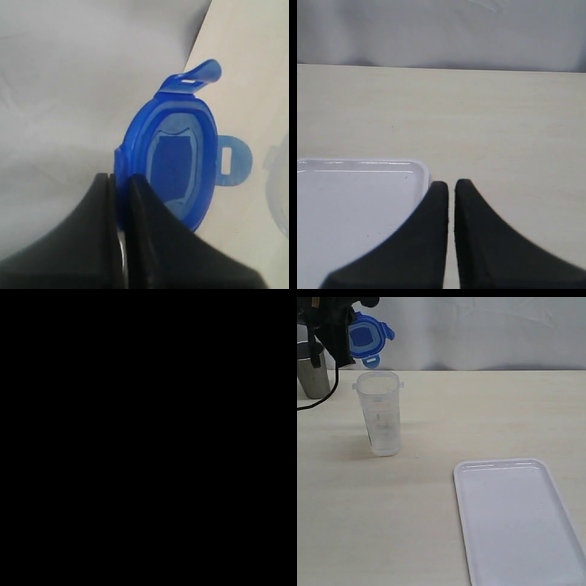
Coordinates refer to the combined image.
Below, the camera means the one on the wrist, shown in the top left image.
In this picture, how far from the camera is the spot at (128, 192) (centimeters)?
10.0 centimeters
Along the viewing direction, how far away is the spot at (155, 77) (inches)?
18.3 inches
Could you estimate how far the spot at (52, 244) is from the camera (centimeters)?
6.6 centimeters
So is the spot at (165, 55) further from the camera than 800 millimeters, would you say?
No
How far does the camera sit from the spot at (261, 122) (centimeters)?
37.5 centimeters
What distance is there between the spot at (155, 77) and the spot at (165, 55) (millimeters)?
37 millimeters
